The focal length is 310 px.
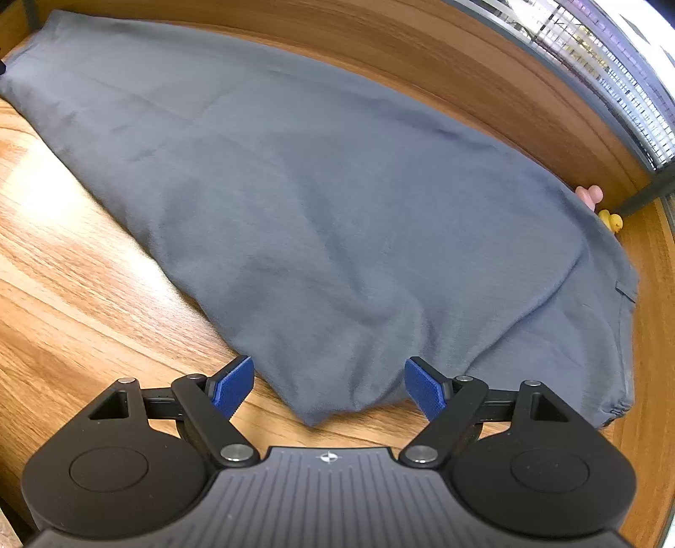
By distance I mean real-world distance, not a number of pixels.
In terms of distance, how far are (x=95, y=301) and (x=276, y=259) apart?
0.130 metres

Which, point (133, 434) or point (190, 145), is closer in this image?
point (133, 434)

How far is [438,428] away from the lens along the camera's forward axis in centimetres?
6.4

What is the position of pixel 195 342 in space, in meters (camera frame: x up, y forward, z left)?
(-0.036, 0.174, 0.083)

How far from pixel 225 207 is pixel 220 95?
0.117 meters

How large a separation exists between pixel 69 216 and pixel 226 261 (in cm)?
14.3

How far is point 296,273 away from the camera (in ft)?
0.600

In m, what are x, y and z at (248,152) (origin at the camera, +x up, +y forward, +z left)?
(0.097, 0.204, 0.060)

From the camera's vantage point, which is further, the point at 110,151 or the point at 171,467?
the point at 110,151

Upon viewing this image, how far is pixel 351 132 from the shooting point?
0.767ft

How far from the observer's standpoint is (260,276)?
0.178 metres

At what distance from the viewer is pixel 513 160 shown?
0.895 ft

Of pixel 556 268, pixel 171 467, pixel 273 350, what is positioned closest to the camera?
pixel 171 467

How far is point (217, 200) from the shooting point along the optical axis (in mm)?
188

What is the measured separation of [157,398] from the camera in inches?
2.93

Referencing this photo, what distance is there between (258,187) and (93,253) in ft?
0.424

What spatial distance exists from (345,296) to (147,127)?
205 millimetres

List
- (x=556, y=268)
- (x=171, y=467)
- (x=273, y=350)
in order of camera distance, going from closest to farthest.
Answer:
(x=171, y=467) < (x=273, y=350) < (x=556, y=268)

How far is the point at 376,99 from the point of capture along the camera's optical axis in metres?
0.256

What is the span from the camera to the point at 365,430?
18.6cm

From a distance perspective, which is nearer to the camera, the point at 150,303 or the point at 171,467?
the point at 171,467

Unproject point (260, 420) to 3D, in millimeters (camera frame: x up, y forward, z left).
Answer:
(-81, 169, 42)

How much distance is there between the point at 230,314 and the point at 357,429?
0.108m
